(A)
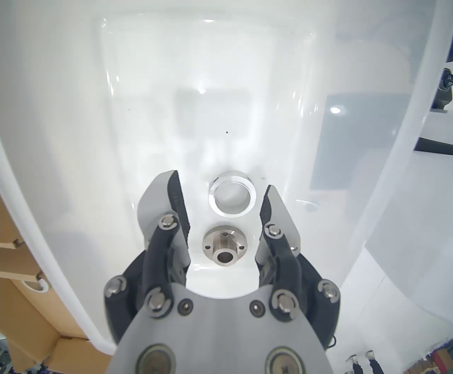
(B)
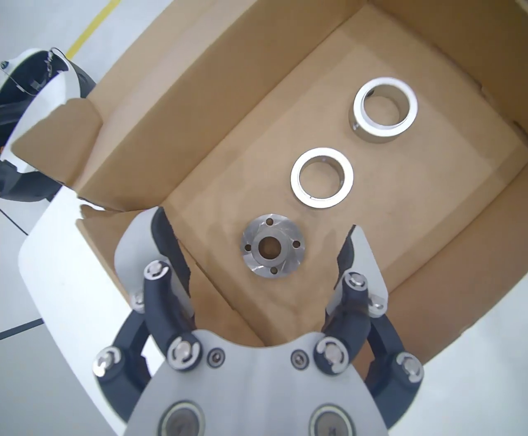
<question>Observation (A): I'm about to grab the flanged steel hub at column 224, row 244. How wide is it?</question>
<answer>From the image, the width of the flanged steel hub at column 224, row 244 is estimated at 0.055 meters.</answer>
